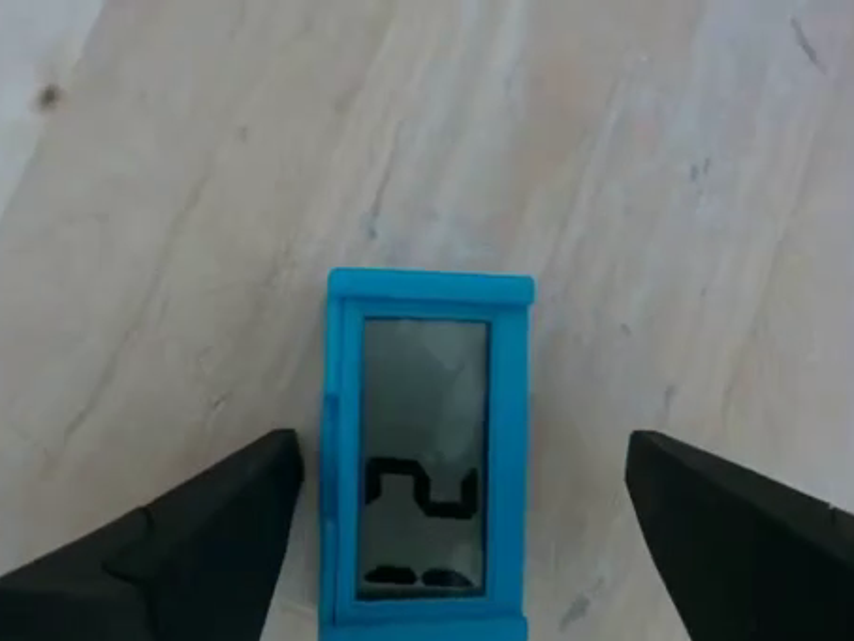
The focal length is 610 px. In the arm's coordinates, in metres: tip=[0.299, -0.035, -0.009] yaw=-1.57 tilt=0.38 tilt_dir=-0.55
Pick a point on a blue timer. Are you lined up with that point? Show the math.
Blue timer: at (426, 335)
Where the gripper would land: (456, 450)
Offset right in the image: about -0.008 m
Offset up in the image: about 0.021 m
Image right, in the arm's axes = (cos(yaw), sin(yaw)) = (cos(-1.57), sin(-1.57)) = (0.001, -1.000)
Image up, in the arm's axes = (-sin(yaw), cos(yaw)) = (1.000, 0.001)
Move = offset right * image right + offset up * image up = -0.008 * (0.001, -1.000) + 0.021 * (1.000, 0.001) = (0.021, 0.008) m
Goal = tip + move = (0.299, -0.035) + (0.021, 0.008) = (0.320, -0.027) m
Length of the move = sqrt(0.021^2 + 0.008^2) = 0.022 m
Lined up (within 0.02 m)? 0.022 >= 0.02, so no
